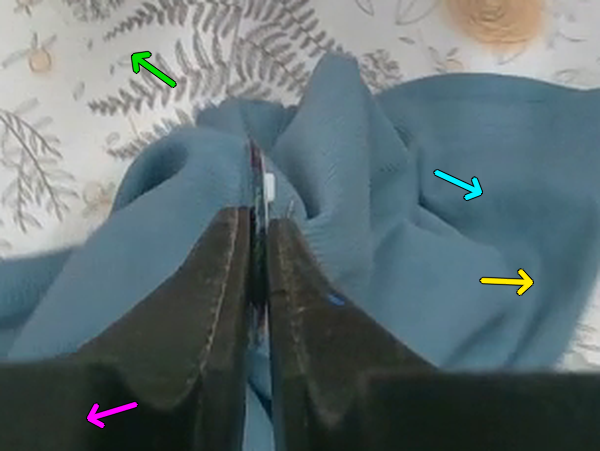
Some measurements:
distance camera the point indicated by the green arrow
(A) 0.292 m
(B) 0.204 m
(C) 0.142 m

(A) 0.292 m

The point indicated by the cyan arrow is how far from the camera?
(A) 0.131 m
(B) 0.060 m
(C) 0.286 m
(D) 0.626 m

(C) 0.286 m

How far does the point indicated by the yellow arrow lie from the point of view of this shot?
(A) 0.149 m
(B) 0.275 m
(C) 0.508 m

(B) 0.275 m

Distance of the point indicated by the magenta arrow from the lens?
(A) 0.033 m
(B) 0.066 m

(A) 0.033 m

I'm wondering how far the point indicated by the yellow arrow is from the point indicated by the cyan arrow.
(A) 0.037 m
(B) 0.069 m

(A) 0.037 m

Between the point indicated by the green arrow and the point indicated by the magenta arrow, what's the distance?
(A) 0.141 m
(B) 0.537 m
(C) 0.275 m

(C) 0.275 m

